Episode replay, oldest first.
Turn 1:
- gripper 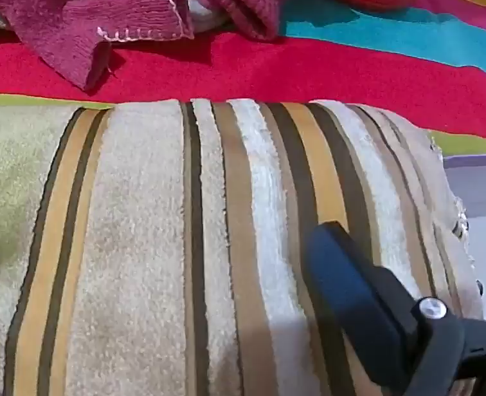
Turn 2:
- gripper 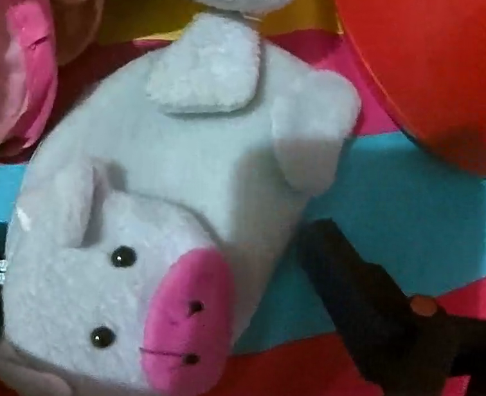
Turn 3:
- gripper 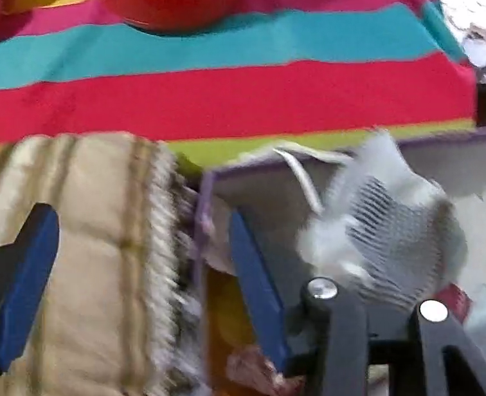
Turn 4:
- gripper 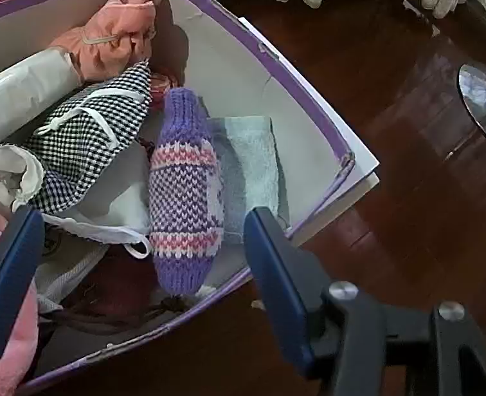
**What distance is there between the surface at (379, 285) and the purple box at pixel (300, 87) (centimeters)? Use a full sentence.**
The distance of the surface at (379, 285) from the purple box at pixel (300, 87) is about 86.9 cm.

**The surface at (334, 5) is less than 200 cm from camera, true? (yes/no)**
yes

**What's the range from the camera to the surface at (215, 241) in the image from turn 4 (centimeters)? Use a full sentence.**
From where the picture was taken, the surface at (215, 241) in the image from turn 4 is about 25.2 cm away.

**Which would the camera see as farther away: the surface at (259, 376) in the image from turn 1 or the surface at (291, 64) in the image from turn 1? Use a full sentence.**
Comparing the surface at (259, 376) in the image from turn 1 with the surface at (291, 64) in the image from turn 1, the object at greater depth is the surface at (291, 64) in the image from turn 1.

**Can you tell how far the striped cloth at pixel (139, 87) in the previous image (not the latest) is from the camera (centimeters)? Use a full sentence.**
The camera is separated from the striped cloth at pixel (139, 87) in the previous image (not the latest) by 27.5 cm.

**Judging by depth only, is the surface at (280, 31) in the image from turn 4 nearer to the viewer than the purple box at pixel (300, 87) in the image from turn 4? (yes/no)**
no

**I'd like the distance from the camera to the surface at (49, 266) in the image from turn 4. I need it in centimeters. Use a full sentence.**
The depth of the surface at (49, 266) in the image from turn 4 is 22.1 cm.

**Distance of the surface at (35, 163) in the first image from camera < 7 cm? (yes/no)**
no

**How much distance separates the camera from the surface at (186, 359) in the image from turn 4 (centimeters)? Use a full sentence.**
The surface at (186, 359) in the image from turn 4 appears at a camera distance of 80.2 cm.

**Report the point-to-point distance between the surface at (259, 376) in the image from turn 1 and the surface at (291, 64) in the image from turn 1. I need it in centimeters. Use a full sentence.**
The distance of the surface at (259, 376) in the image from turn 1 from the surface at (291, 64) in the image from turn 1 is about 20.2 cm.

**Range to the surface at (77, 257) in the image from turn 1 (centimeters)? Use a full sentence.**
The depth of the surface at (77, 257) in the image from turn 1 is 11.1 cm.

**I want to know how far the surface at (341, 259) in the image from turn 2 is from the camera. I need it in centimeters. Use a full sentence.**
The range from the camera to the surface at (341, 259) in the image from turn 2 is 9.8 cm.

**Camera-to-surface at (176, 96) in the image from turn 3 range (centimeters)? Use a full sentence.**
From where the picture was taken, the surface at (176, 96) in the image from turn 3 is about 27.3 cm away.

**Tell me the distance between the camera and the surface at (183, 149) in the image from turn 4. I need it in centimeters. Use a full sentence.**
The camera depth at the surface at (183, 149) in the image from turn 4 is 25.5 cm.

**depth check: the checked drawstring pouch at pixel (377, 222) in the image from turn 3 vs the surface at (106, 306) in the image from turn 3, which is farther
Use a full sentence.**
As for the checked drawstring pouch at pixel (377, 222) in the image from turn 3 and the surface at (106, 306) in the image from turn 3, the farther away is the checked drawstring pouch at pixel (377, 222) in the image from turn 3.

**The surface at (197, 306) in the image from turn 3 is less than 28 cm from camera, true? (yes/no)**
yes

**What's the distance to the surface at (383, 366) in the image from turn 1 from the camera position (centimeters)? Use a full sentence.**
The image puts the surface at (383, 366) in the image from turn 1 at a depth of 8.4 cm.

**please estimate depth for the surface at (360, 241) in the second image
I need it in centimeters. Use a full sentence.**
The surface at (360, 241) in the second image appears at a camera distance of 12.6 cm.

